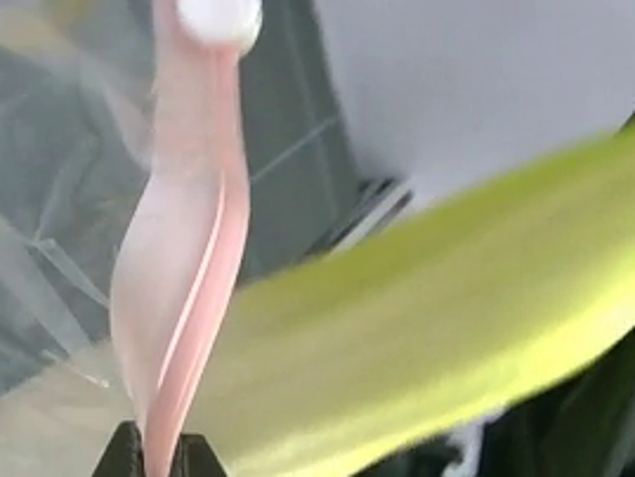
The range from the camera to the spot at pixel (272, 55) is 0.61m.
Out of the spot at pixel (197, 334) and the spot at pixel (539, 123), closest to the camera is the spot at pixel (197, 334).
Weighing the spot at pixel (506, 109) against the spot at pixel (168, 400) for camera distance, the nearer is the spot at pixel (168, 400).
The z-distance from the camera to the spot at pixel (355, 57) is 0.68m.
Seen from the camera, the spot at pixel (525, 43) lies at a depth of 0.64m.
